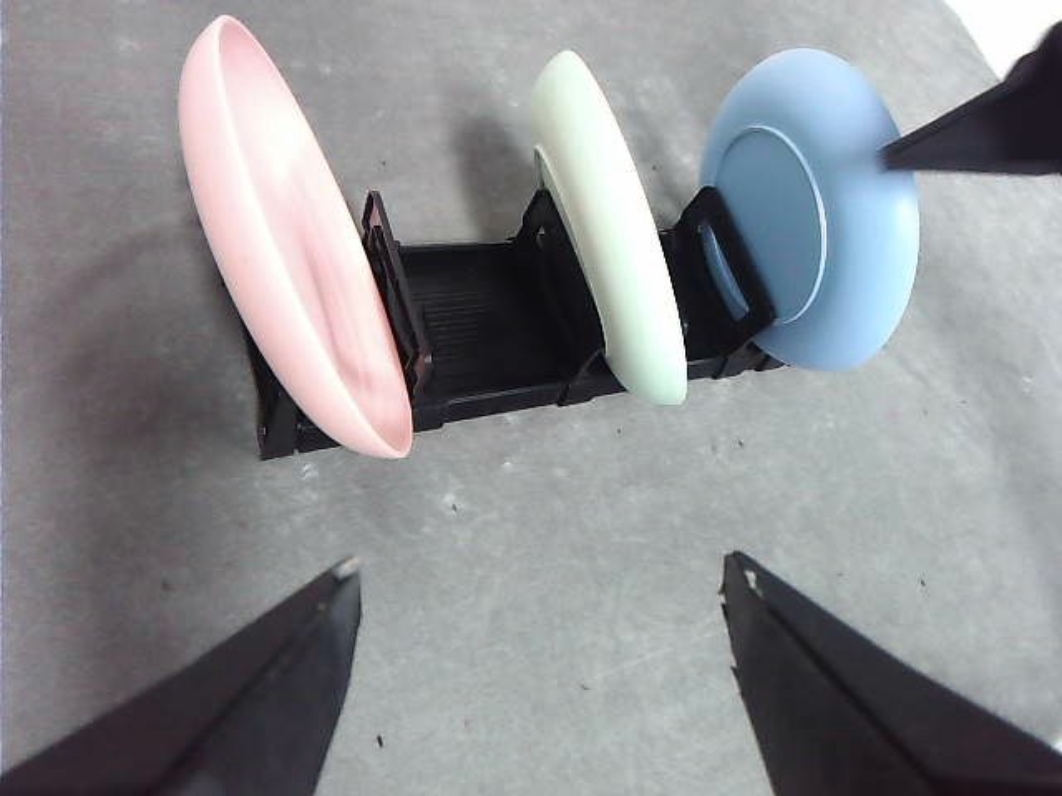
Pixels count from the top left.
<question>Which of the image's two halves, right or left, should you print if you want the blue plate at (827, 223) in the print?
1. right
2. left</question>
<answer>1</answer>
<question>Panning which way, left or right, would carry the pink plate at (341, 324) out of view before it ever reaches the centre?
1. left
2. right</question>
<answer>2</answer>
